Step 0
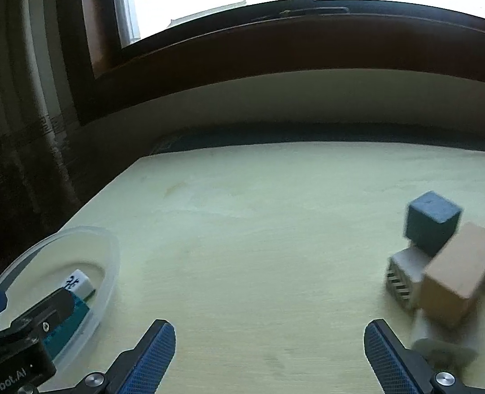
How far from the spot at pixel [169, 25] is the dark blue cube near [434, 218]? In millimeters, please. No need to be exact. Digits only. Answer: 753
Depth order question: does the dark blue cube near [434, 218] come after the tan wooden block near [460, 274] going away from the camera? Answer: yep
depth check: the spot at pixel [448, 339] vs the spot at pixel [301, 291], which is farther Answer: spot at pixel [301, 291]
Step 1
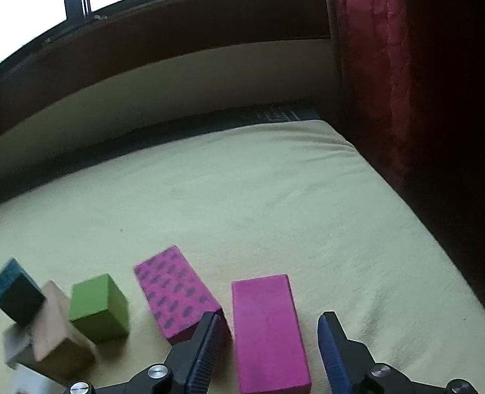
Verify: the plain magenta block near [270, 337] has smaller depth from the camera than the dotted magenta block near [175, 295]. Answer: yep
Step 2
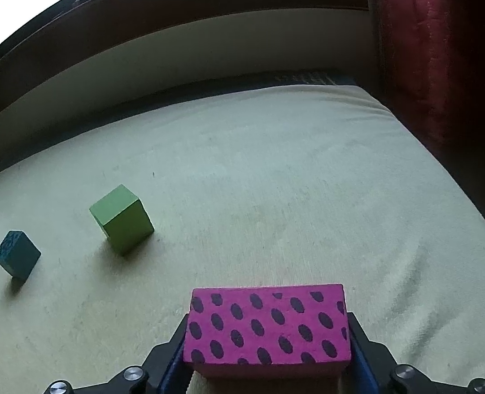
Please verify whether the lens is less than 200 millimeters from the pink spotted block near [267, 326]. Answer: yep
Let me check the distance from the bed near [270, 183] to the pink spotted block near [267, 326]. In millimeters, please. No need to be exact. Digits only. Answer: 142
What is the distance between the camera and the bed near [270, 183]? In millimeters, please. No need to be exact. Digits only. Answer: 221
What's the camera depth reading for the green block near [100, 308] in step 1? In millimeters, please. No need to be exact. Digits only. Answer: 130
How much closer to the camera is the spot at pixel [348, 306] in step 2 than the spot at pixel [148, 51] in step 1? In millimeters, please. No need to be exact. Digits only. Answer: 296
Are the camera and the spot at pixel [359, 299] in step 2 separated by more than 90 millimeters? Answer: yep
